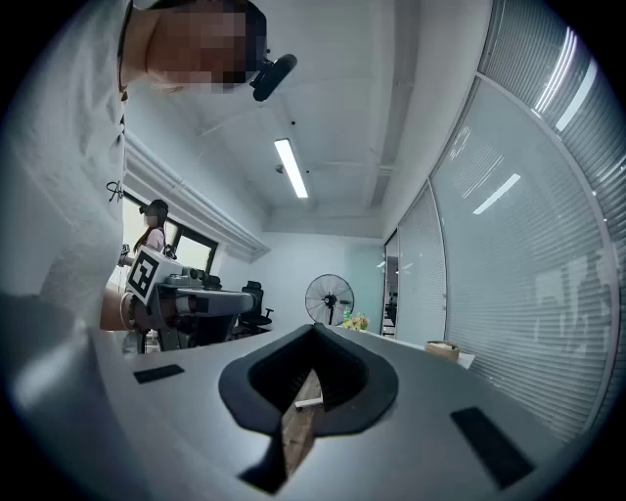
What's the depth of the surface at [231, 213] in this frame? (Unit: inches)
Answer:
Around 97.0in
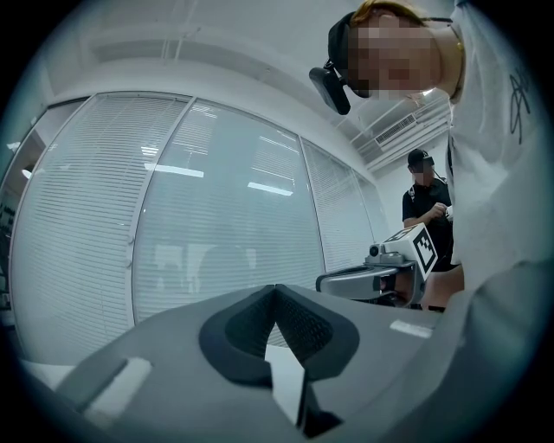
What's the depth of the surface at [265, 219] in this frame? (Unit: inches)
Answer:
Around 29.0in
